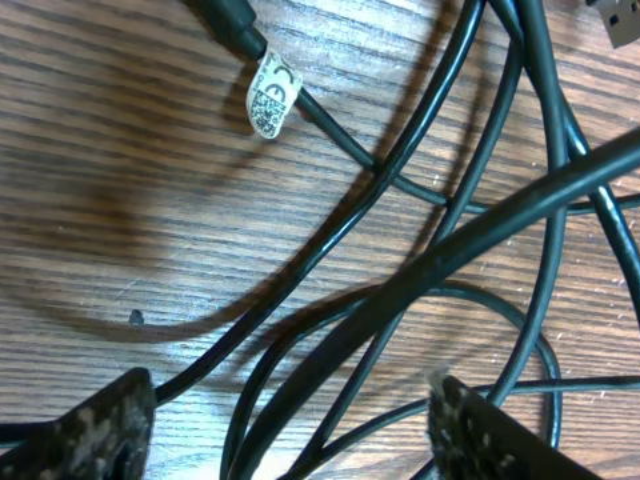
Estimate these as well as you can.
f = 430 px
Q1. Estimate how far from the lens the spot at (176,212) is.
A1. It's roughly 4.3 inches from the lens.

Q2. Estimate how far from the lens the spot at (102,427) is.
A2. It's roughly 2.7 inches from the lens.

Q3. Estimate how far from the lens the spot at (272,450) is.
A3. It's roughly 5.7 inches from the lens.

